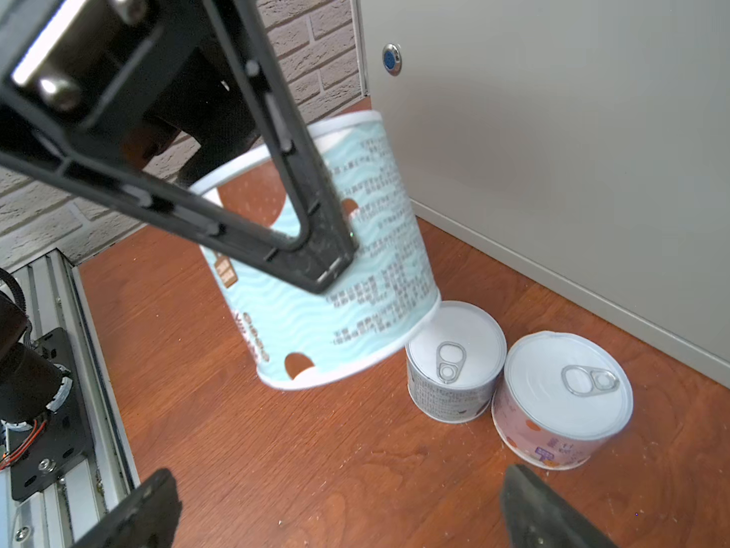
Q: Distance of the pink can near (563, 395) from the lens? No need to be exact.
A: 0.22 m.
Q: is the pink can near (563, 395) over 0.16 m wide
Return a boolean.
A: False
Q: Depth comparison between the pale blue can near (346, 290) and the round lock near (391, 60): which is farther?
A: The round lock.
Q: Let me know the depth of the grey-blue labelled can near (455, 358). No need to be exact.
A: 0.26 m.
